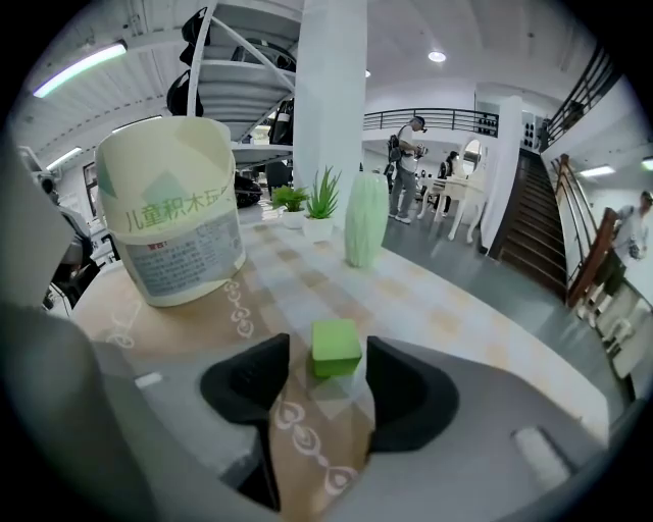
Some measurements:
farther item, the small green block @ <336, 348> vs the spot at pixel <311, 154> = The spot at pixel <311, 154>
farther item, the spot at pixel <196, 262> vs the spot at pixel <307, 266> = The spot at pixel <307, 266>
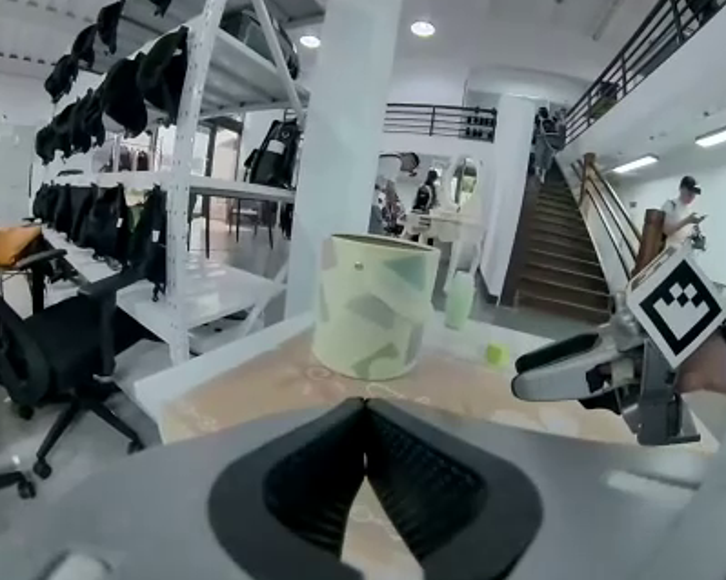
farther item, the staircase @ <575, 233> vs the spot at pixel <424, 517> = The staircase @ <575, 233>
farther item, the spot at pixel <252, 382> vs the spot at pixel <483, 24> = The spot at pixel <483, 24>
